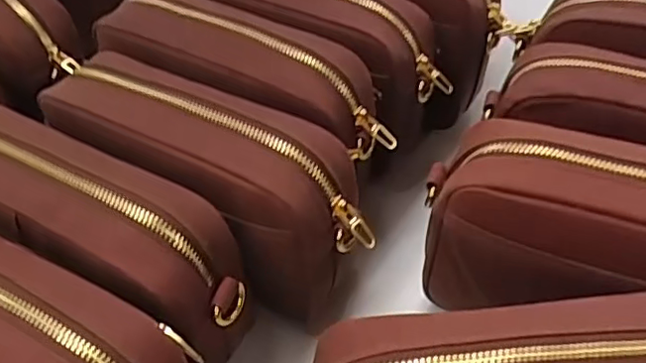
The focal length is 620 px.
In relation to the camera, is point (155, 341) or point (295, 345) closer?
point (155, 341)

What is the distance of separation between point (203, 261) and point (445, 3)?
24.6 cm

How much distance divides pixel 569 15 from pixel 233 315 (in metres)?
0.270

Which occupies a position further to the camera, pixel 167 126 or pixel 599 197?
pixel 167 126

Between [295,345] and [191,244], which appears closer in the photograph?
[191,244]

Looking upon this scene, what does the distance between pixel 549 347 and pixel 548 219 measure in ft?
0.245

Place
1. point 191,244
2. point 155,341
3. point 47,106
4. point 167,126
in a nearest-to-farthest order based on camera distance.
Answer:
point 155,341, point 191,244, point 167,126, point 47,106

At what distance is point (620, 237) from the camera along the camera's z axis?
281 millimetres

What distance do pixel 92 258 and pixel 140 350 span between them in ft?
0.175

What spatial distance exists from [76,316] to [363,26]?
0.787 feet

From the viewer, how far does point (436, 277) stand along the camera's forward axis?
1.155 feet

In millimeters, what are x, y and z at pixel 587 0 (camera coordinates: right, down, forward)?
(166, -114, 390)

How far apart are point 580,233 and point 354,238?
110 millimetres

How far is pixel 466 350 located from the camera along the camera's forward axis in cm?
23.4

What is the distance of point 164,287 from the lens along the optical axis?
27.4cm

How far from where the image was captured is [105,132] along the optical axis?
34.1cm

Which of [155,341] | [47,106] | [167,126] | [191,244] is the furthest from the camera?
[47,106]

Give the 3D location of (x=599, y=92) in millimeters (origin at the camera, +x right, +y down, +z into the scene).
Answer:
(148, -47, 330)

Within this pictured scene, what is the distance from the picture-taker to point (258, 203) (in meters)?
0.307

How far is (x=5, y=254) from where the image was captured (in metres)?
0.276

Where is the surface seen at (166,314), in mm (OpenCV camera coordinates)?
(-70, 60, 277)

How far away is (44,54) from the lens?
1.408 ft

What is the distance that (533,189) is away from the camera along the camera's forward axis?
0.286 m
